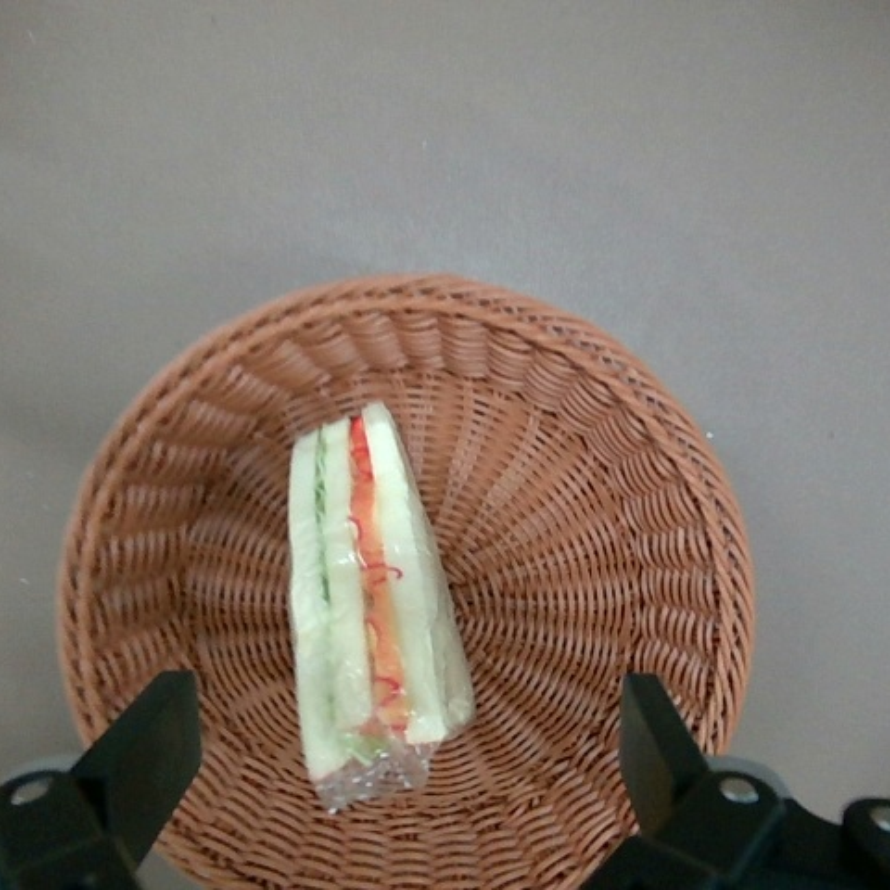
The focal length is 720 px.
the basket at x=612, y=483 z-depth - 0.342 metres
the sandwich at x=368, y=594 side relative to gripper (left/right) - Left
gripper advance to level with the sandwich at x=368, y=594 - 0.090 metres
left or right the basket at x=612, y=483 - Right
